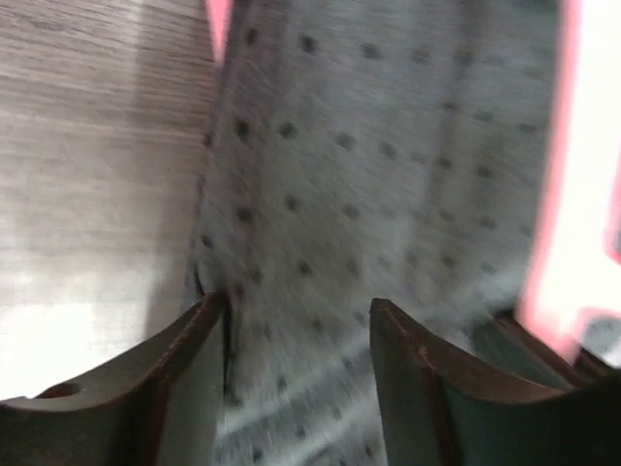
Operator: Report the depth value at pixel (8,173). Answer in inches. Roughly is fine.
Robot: approximately 5in
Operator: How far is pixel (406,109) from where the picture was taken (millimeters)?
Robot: approximately 177mm
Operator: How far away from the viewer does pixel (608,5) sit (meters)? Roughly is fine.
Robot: approximately 0.10m
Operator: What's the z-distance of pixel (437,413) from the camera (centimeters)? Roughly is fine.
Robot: approximately 7cm
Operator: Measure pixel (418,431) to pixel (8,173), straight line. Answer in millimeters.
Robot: approximately 129mm
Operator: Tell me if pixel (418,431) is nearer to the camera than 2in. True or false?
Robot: false
